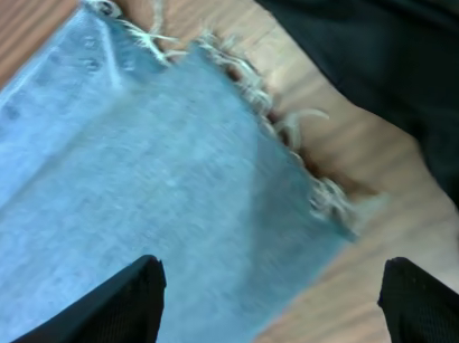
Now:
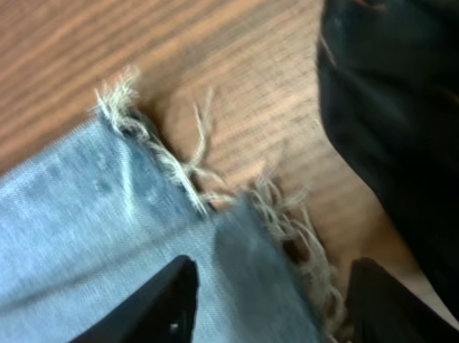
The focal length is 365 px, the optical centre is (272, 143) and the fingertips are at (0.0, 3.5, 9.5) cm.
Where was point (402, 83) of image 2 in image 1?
out of view
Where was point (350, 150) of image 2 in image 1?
out of view
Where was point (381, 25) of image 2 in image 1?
out of view
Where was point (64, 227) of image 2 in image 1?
[70, 105]
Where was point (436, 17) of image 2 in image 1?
out of view
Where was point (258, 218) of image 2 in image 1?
[204, 53]
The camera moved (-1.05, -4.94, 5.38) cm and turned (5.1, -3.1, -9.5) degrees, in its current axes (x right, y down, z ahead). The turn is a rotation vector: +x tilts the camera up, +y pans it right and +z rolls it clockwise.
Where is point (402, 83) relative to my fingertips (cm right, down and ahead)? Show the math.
In image 1: out of view, so can't triangulate
Depth ~ 8.9 cm
Right of the camera = (x - centre x) * depth / focal length = (402 - 272) * 8.9 / 365 = 3.2 cm
Down from the camera = (y - centre y) * depth / focal length = (83 - 143) * 8.9 / 365 = -1.5 cm
From the fingertips = (right, down, depth) - fingertips = (3.2, -1.5, 8.9) - (0.0, 3.5, 9.5) = (3.2, -5.0, -0.6) cm
Would the fingertips close on that exact spot? no
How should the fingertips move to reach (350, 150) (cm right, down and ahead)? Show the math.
In image 1: out of view, so can't triangulate
Depth ~ 9.8 cm
Right of the camera = (x - centre x) * depth / focal length = (350 - 272) * 9.8 / 365 = 2.1 cm
Down from the camera = (y - centre y) * depth / focal length = (150 - 143) * 9.8 / 365 = 0.2 cm
From the fingertips = (right, down, depth) - fingertips = (2.1, 0.2, 9.8) - (0.0, 3.5, 9.5) = (2.1, -3.3, 0.3) cm
Would the fingertips close on that exact spot? no
